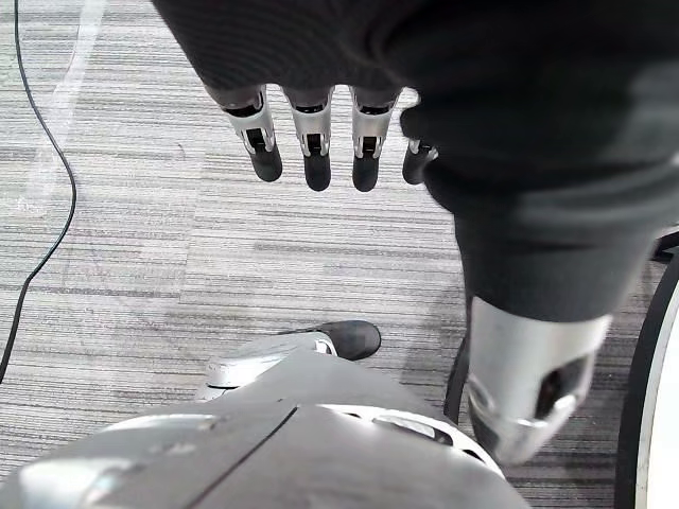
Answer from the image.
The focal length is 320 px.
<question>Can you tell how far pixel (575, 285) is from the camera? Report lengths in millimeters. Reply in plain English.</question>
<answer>Pixel (575, 285) is at a depth of 63 mm.</answer>
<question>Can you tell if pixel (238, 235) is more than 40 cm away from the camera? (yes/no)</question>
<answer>yes</answer>
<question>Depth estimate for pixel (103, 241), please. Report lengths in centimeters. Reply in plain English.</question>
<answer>Seen from the camera, pixel (103, 241) lies at a depth of 62.1 cm.</answer>
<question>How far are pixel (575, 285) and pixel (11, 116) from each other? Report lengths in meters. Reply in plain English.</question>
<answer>distance from pixel (575, 285) to pixel (11, 116) is roughly 1.027 m</answer>
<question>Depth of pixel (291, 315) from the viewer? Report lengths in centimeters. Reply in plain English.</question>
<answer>Along the camera's viewing axis, pixel (291, 315) is 59.1 cm out.</answer>
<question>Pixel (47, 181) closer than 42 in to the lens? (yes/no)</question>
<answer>yes</answer>
